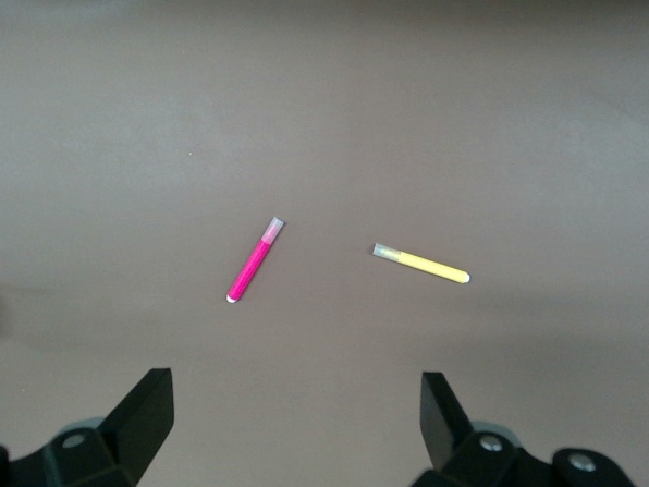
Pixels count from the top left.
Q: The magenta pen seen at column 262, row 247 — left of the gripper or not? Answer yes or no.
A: Yes.
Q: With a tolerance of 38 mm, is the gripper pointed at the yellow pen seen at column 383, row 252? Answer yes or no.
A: No.
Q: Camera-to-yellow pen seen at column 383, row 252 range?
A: 571 mm.
